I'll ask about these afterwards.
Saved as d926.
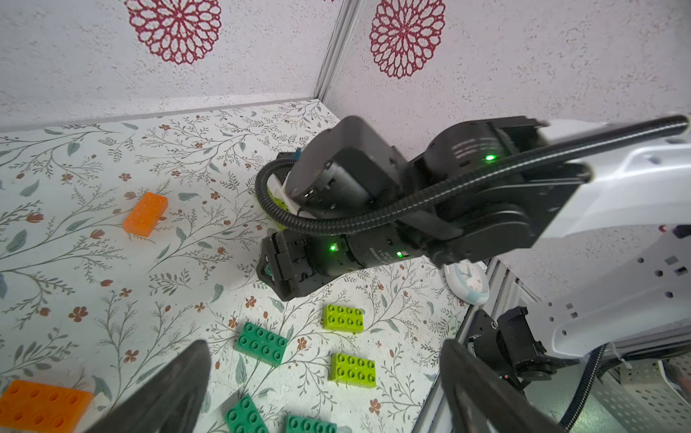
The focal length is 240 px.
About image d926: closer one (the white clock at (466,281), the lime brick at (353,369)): the lime brick
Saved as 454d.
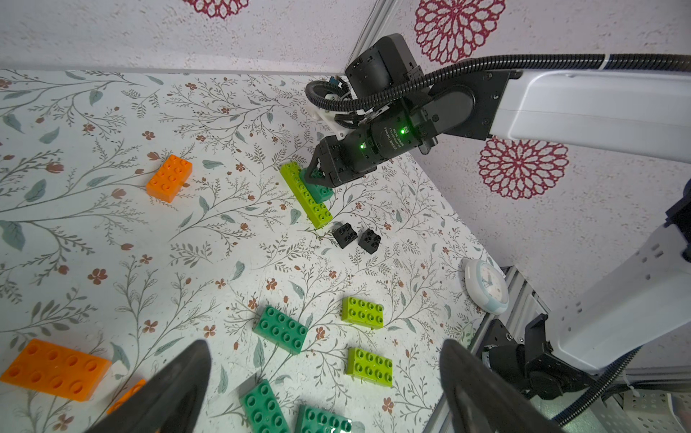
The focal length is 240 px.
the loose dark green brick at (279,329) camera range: 31 cm
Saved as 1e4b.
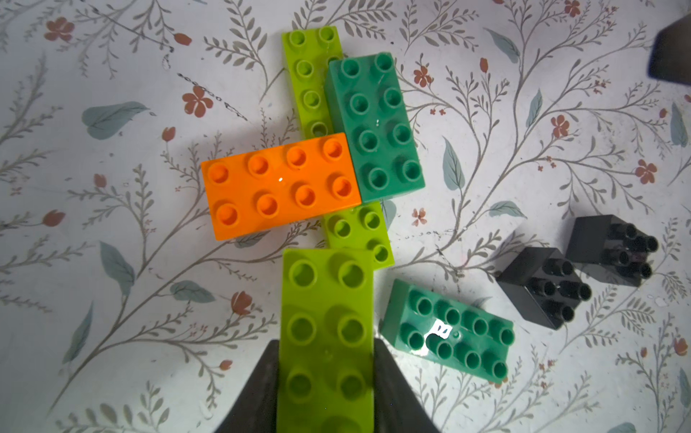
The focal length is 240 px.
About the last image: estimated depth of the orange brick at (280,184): 11 cm
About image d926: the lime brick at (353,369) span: 7 cm
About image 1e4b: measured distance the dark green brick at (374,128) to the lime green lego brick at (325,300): 8 cm
